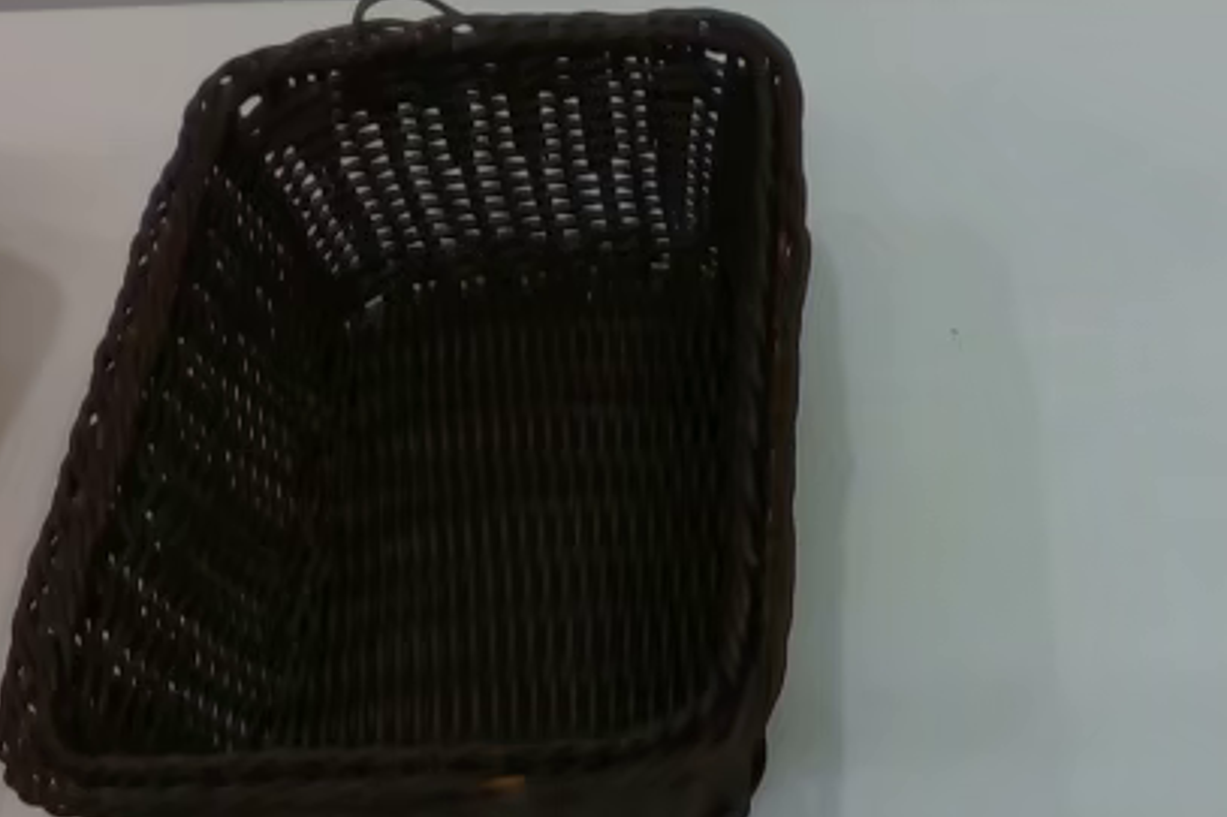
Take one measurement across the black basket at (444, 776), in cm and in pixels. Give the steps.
Real span ≈ 19.2 cm
Edges: (78, 424), (794, 467)
Apparent span = √((794 - 78)² + (467 - 424)²) = 717 px
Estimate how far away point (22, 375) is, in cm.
61.5
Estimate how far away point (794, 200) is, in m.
0.53
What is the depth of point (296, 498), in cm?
57.1
